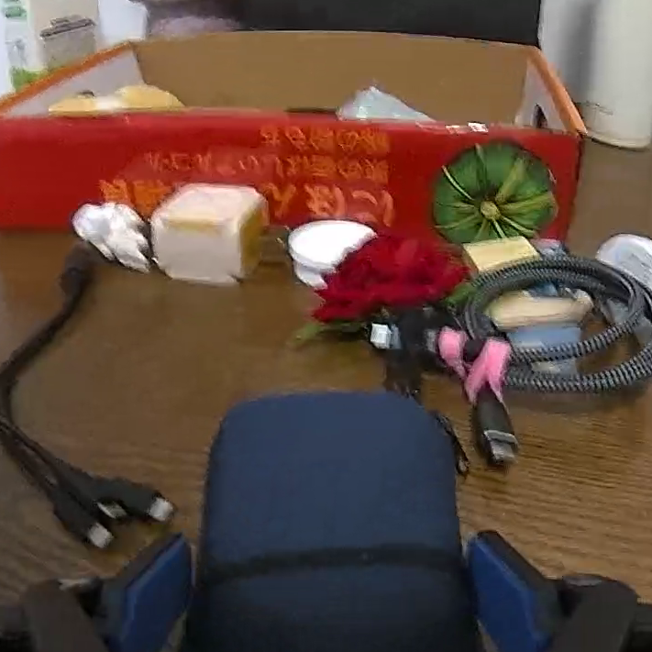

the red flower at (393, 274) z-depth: 25.8 cm
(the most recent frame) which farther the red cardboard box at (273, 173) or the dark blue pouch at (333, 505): The red cardboard box
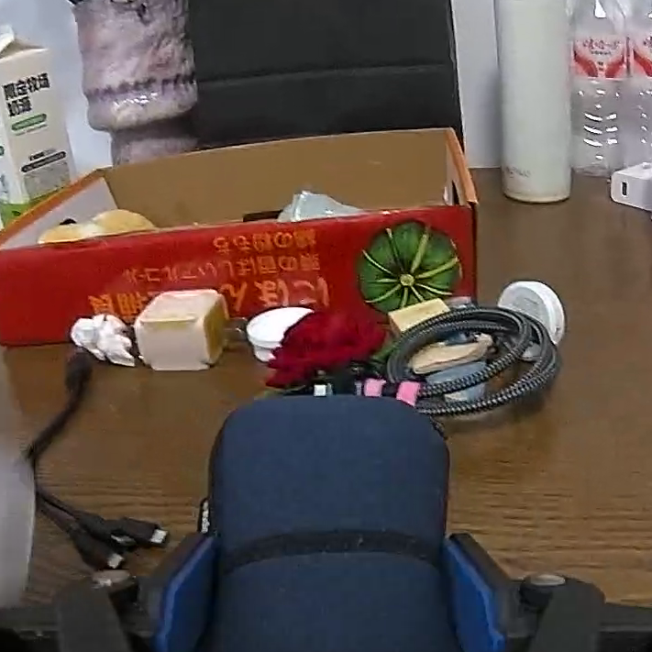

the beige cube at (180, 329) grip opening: 5.1 cm
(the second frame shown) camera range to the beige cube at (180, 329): 36.6 cm
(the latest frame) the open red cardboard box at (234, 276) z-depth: 38.8 cm
